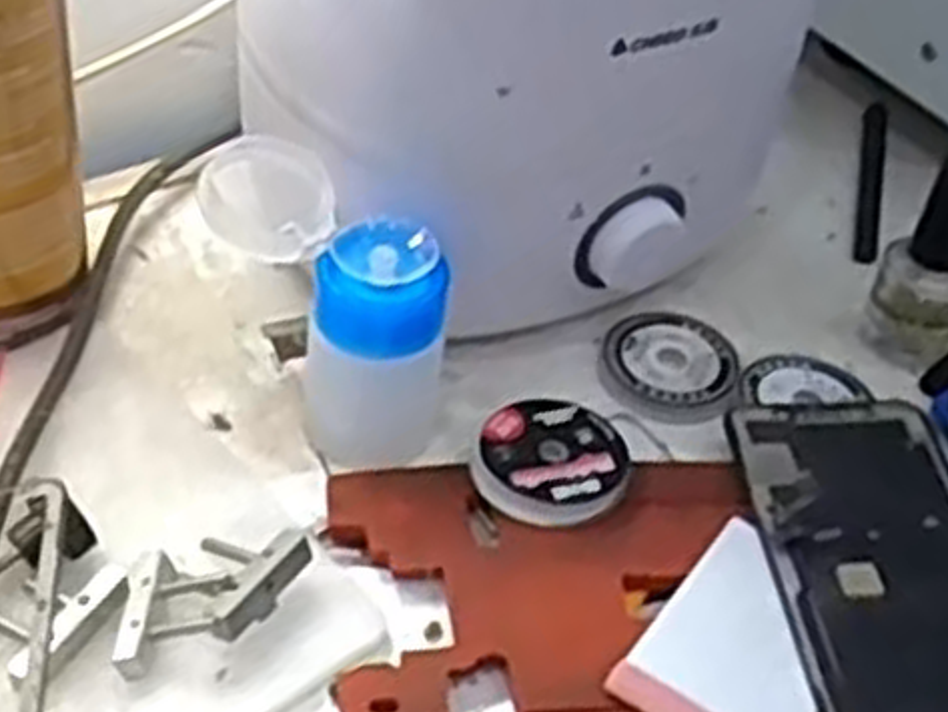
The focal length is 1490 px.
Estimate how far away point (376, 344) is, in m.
0.445
